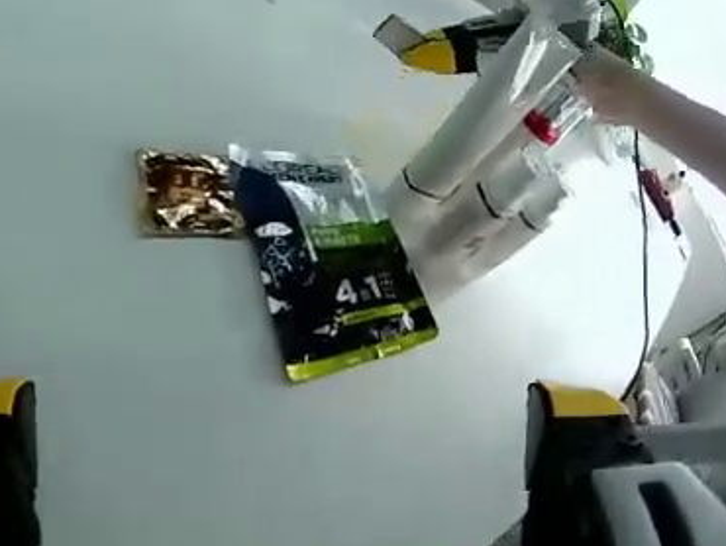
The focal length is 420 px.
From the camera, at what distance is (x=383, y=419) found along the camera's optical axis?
0.237m

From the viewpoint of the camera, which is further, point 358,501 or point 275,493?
point 358,501

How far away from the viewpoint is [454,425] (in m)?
0.263

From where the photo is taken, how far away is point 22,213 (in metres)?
0.163

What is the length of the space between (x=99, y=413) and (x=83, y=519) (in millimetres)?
53

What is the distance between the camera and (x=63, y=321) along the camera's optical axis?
0.522ft

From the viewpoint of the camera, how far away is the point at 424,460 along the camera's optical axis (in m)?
0.239

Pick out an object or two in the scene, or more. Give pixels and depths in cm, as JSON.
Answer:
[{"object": "wide white round bench", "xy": [44, 85], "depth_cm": 19.7}, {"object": "flat pouch", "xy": [338, 262], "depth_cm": 26.6}]

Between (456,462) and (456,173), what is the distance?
19.7 centimetres

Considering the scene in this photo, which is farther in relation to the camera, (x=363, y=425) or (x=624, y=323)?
(x=624, y=323)

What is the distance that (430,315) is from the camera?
0.290 meters

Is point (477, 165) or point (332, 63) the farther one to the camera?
point (332, 63)

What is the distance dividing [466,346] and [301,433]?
0.147 meters

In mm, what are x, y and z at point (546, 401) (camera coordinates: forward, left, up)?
(105, -52, -37)

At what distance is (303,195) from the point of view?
276mm

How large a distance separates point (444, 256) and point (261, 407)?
0.523 feet

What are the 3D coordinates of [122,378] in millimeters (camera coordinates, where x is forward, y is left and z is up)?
(166, 108, -54)

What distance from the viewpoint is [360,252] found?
0.280 meters
